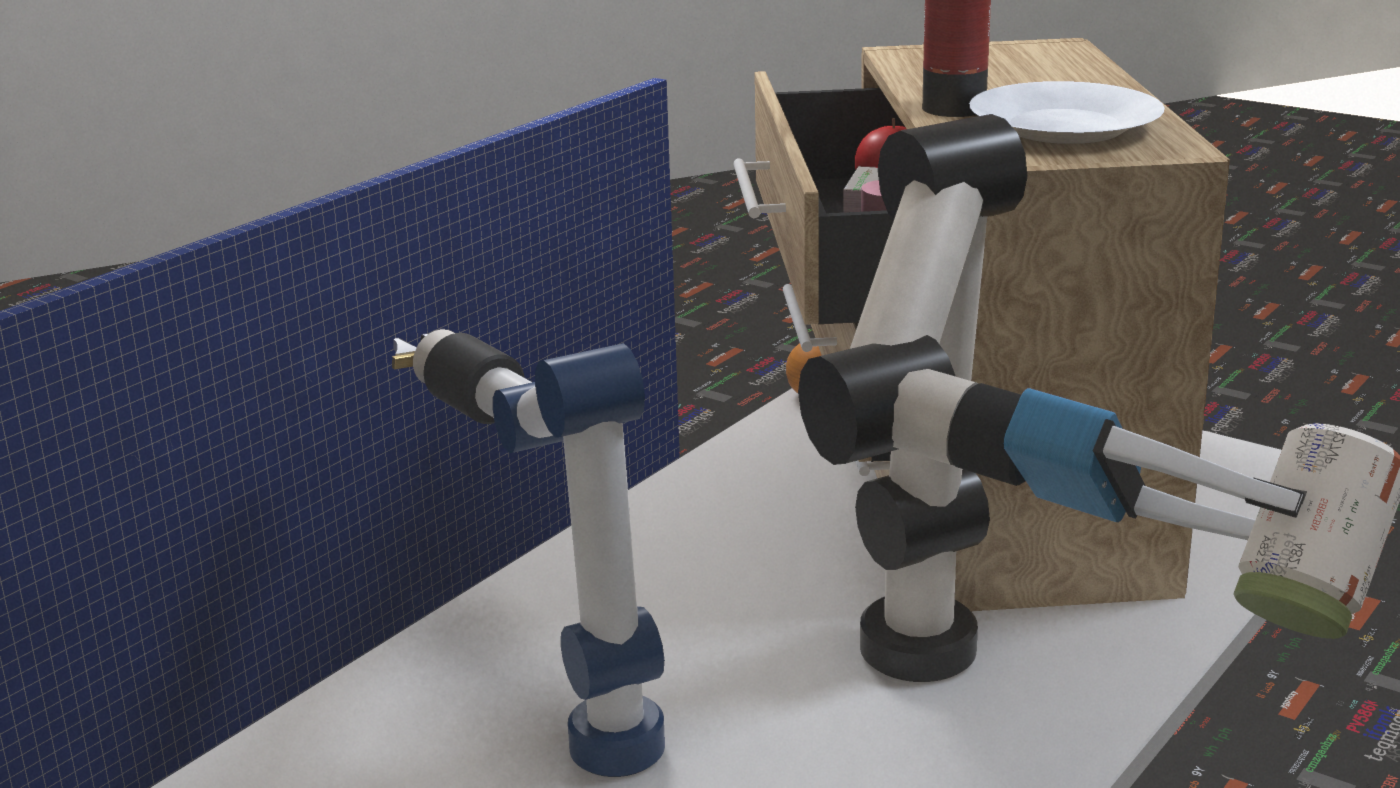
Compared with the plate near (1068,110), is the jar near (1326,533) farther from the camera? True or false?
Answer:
false
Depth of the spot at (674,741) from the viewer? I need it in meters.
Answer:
about 1.49 meters
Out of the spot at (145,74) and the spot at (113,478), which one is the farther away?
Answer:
the spot at (145,74)
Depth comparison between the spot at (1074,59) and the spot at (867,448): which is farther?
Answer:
the spot at (1074,59)
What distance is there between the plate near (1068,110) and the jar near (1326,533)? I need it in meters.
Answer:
about 0.66 meters
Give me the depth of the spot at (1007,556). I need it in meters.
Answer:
about 1.64 meters
